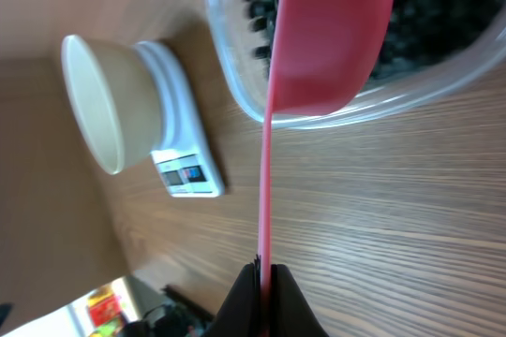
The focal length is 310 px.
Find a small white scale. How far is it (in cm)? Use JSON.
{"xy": [183, 160], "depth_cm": 41.4}
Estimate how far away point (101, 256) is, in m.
1.042
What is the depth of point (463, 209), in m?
0.190
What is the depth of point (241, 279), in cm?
8.1
